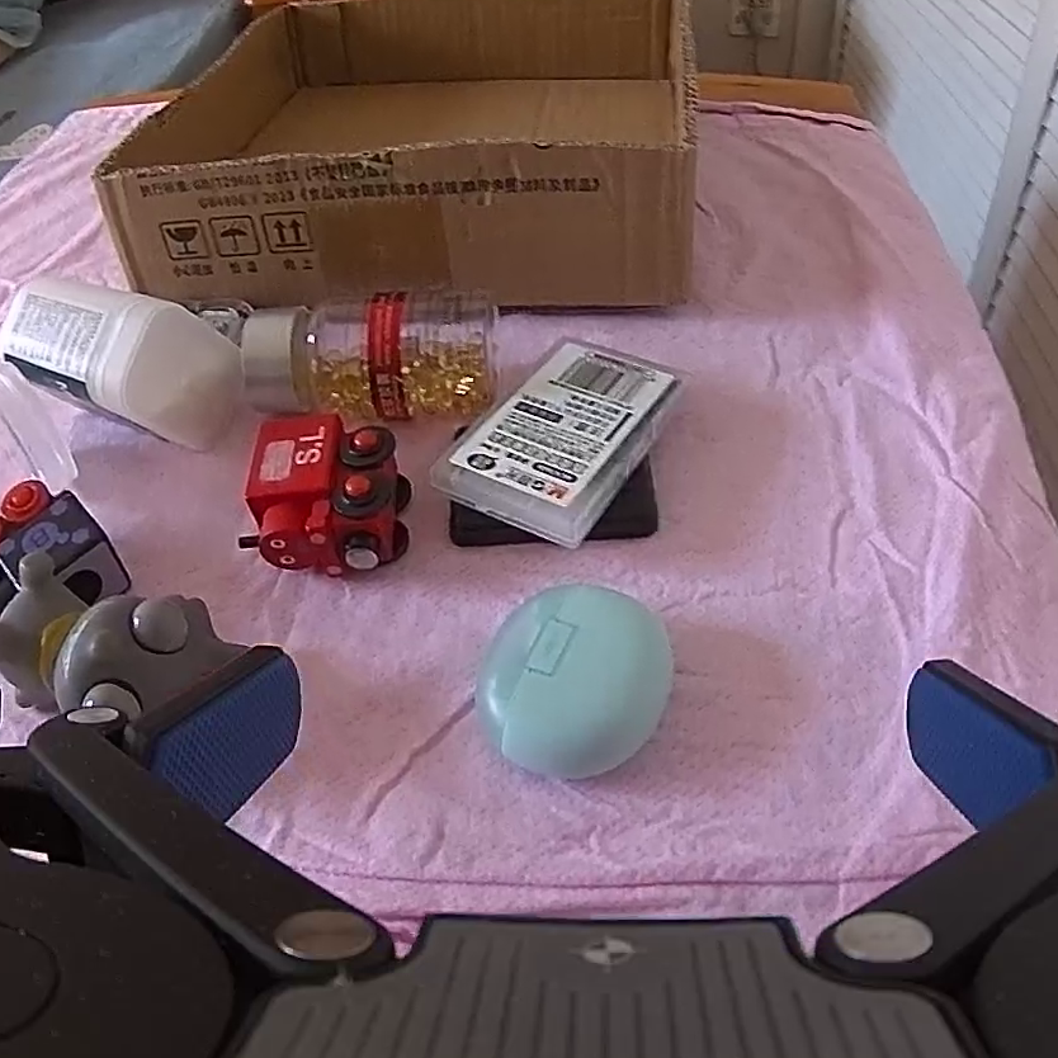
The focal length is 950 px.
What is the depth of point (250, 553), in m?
0.302
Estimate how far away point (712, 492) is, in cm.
32.6
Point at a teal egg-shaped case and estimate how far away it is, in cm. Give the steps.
Location: (572, 678)
Edge pixels: (487, 644), (661, 720)
Size in pixels = sqrt((661 - 487)^2 + (720 - 644)^2) = 190 px
Physical size: about 5.2 cm
Depth = focal length * physical size / size in pixels = 950 * 5.2 / 190 = 26.0 cm
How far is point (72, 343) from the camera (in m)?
0.295
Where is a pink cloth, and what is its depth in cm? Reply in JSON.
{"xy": [827, 396], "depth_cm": 36.2}
